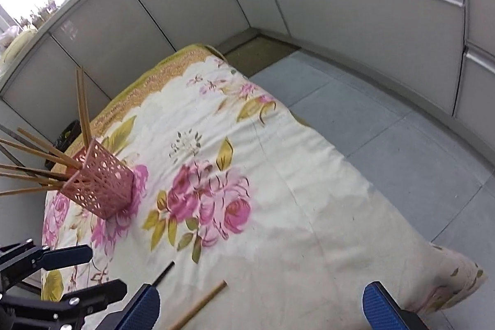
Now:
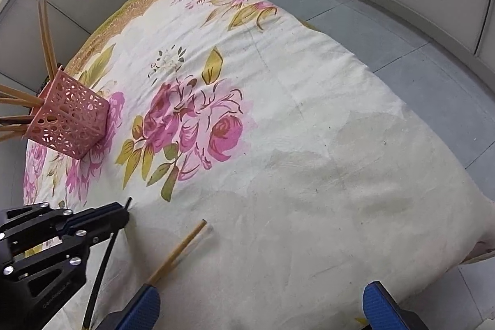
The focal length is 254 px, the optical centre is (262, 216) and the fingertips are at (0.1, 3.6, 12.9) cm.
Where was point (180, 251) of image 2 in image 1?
[203, 300]
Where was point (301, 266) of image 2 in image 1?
[292, 309]
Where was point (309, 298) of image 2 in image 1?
out of view
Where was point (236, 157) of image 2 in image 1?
[247, 231]
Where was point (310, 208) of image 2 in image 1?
[298, 268]
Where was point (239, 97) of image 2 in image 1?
[246, 184]
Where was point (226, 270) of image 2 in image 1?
[237, 313]
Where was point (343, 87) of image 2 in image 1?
[325, 175]
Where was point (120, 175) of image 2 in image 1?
[147, 238]
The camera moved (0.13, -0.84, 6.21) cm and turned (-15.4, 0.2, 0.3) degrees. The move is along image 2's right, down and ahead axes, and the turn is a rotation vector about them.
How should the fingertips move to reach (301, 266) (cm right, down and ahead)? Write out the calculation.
Match in image 1: (292, 309)
Lens distortion: too large to triangulate
Estimated depth ~ 14.7 cm
Right of the camera = (x - centre x) * depth / focal length = (301 - 262) * 14.7 / 254 = 2.3 cm
Down from the camera = (y - centre y) * depth / focal length = (266 - 216) * 14.7 / 254 = 2.9 cm
Offset = (right, down, depth) - fingertips = (2.3, 2.9, 14.7) - (0.1, 3.6, 12.9) = (2.2, -0.7, 1.8) cm
Is that point where the fingertips would close? no
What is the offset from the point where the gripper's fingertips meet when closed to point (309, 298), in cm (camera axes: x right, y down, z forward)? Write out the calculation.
Match in image 1: out of view, so can't triangulate
Estimated depth ~ 14.1 cm
Right of the camera ~ 2.8 cm
Down from the camera ~ 4.8 cm
Offset = (right, down, depth) - fingertips = (2.8, 4.8, 14.1) - (0.1, 3.6, 12.9) = (2.7, 1.2, 1.2) cm
Is that point where the fingertips would close? maybe
